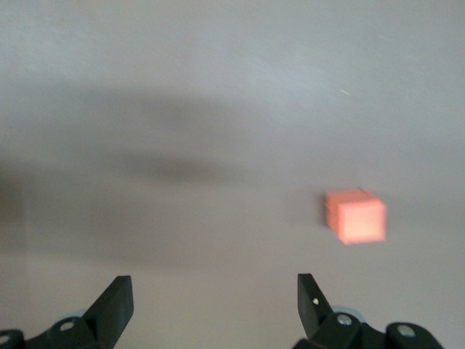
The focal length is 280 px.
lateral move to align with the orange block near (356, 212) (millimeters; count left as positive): -190
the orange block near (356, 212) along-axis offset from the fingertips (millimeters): 240
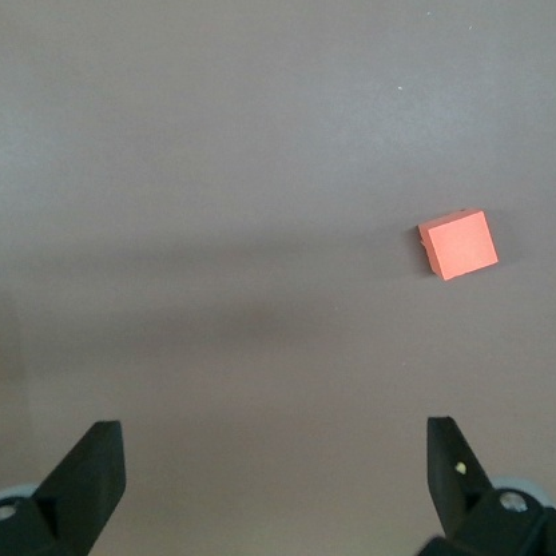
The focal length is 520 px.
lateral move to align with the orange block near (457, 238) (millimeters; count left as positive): -172
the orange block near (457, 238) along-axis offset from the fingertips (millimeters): 392
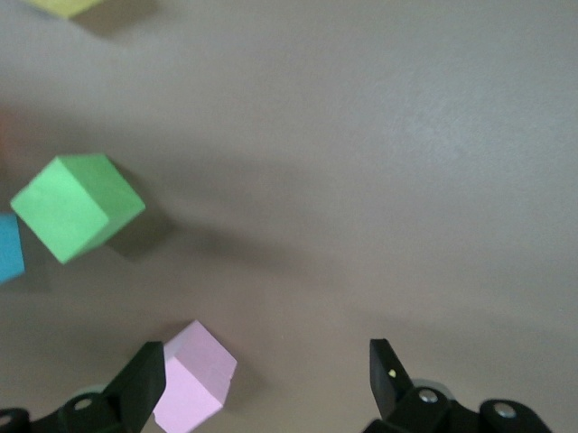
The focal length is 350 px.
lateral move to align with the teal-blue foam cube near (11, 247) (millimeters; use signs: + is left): +251
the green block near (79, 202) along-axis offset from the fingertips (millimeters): 107
